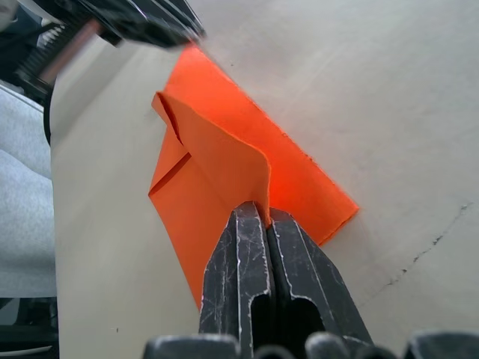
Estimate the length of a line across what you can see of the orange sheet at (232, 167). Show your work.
Real size: about 7.7 cm
Opposite edges: (167, 230), (276, 125)
Size in the image = sqrt((276 - 167)^2 + (230 - 125)^2) = 151 px
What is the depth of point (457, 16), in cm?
10.3
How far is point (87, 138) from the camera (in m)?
0.266
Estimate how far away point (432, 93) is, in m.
0.100
